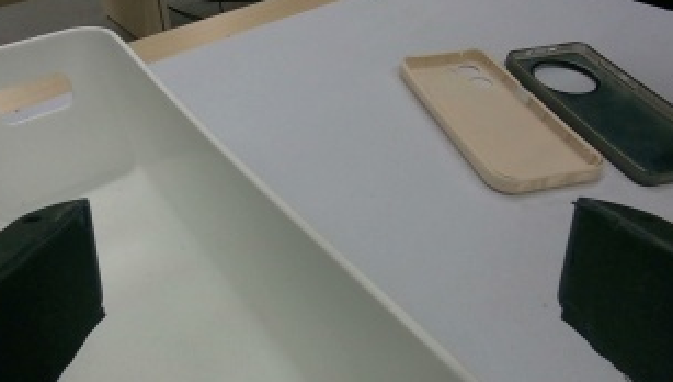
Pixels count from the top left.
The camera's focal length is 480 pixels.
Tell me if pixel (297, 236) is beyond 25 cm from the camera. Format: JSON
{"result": false}
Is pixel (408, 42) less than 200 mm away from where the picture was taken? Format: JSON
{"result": false}
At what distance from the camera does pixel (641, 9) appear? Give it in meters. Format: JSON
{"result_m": 0.535}
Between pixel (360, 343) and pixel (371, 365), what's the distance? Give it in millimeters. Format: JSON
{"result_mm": 8}
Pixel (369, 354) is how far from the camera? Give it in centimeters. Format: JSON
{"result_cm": 15.1}
